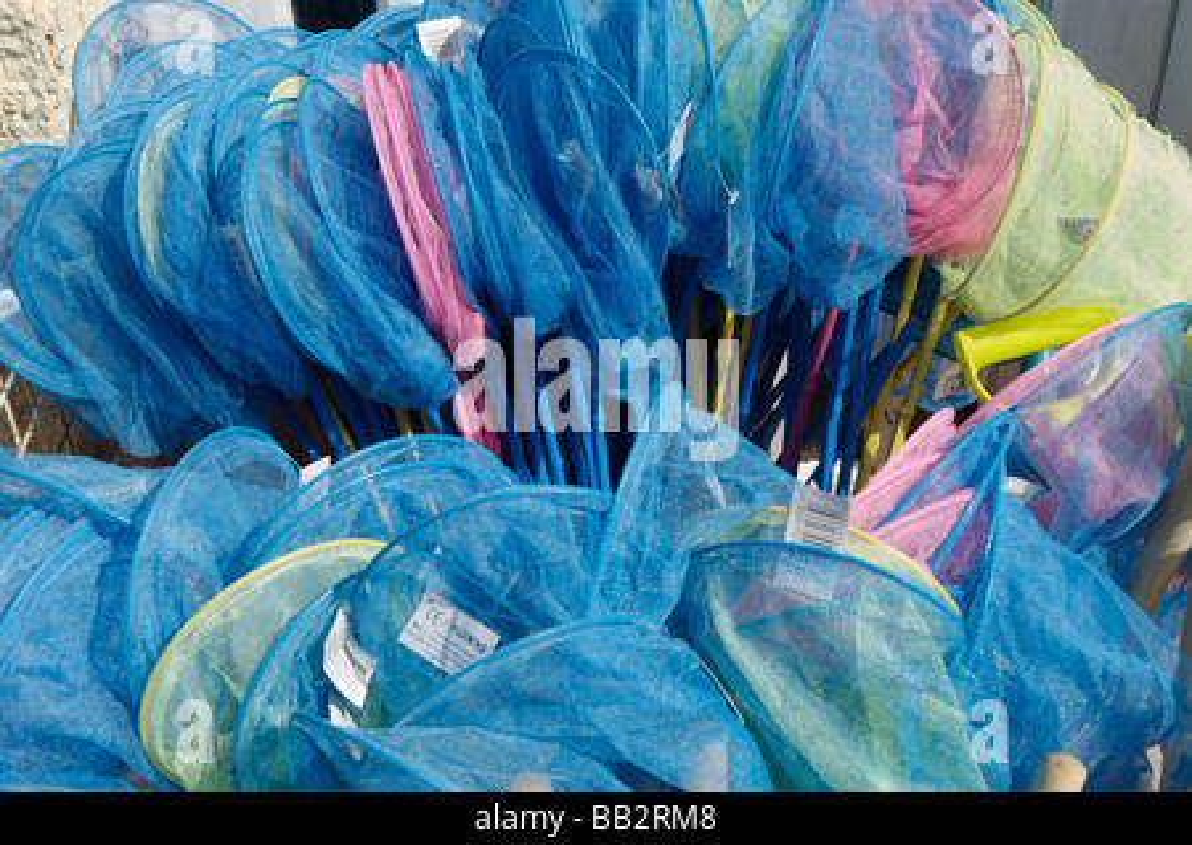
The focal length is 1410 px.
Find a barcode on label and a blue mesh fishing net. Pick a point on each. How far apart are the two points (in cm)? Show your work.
Barcode on label: pixel (348, 660), depth ≈ 71.8 cm
Blue mesh fishing net: pixel (557, 724), depth ≈ 67.2 cm
Gap across the image ≈ 11.0 cm
Depth gap = 71.8 − 67.2 = 4.6 cm
Straight-line distance = √(gap across the image² + depth gap²) = √(11.0² + 4.6²) = 11.9 cm
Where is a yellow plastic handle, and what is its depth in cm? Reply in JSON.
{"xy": [1021, 340], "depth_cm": 99.8}
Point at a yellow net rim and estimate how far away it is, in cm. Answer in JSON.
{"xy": [207, 613], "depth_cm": 72.4}
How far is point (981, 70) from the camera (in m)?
0.919
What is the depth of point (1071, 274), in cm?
95.7
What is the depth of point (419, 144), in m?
0.937
